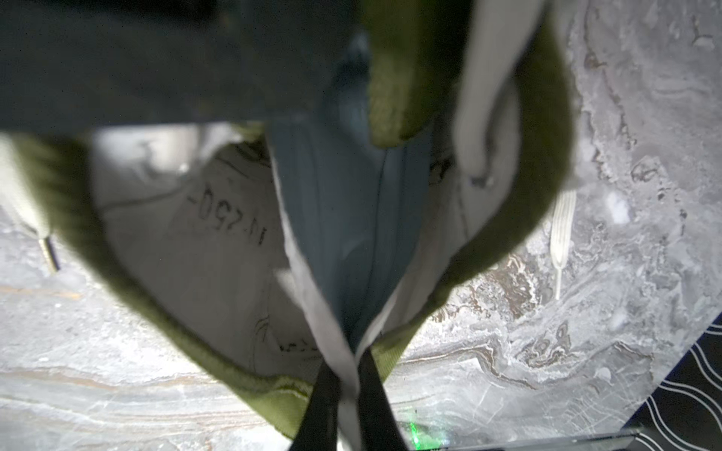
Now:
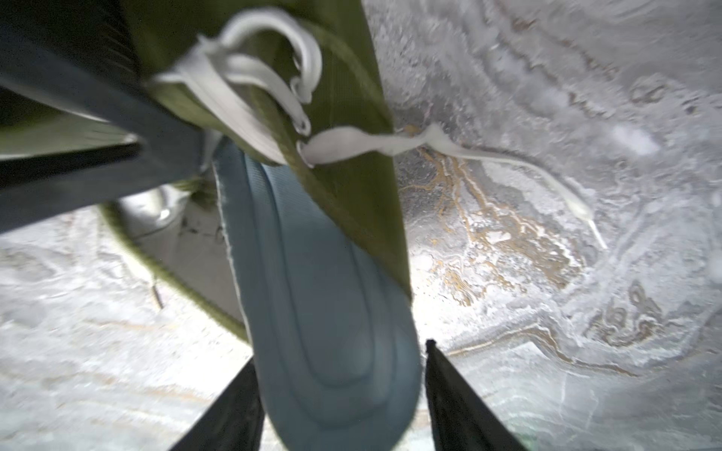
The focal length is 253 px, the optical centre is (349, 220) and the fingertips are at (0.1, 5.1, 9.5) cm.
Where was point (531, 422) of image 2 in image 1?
[450, 419]
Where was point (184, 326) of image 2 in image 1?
[92, 297]
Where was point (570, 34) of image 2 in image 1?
[622, 91]
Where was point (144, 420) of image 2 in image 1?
[4, 405]
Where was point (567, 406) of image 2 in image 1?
[481, 408]
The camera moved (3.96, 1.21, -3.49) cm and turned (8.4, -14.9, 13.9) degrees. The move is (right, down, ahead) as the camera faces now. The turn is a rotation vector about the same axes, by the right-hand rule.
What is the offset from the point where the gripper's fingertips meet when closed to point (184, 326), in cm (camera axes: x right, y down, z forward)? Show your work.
In image 1: (92, 297)
Lens distortion: small, but non-square pixels can throw off triangulation
Depth by eye ≈ 18.3 cm
Right of the camera ≈ -12.0 cm
Down from the camera ≈ 7.1 cm
Offset = (right, down, depth) − fingertips = (-12.0, 7.1, 18.3) − (0.1, 5.1, 9.5) = (-12.1, 2.0, 8.8) cm
Between the fingers? no
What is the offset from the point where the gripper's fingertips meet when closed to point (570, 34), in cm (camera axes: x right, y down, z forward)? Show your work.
In image 1: (622, 91)
Lens distortion: small
Corrected for the turn = (622, 91) rotated by (-8.4, 14.9, -13.9) degrees = (724, 11)
Disparity in x = 724 − 570 = 154 px
Pixels from centre = 724 − 349 = 375 px
Depth = (focal length × move right − pixels from centre × move ahead) ÷ disparity = (253 × 3.96 − 375 × (-3.49)) ÷ 154 = (1001.88 − (-1308.75)) ÷ 154 = 2310.63 ÷ 154 = 15.0 cm
Right of the camera ≈ 13.2 cm
Down from the camera ≈ -10.4 cm
Offset = (right, down, depth) − fingertips = (13.2, -10.4, 15.0) − (0.1, 5.1, 9.5) = (13.1, -15.5, 5.5) cm
Between the fingers? no
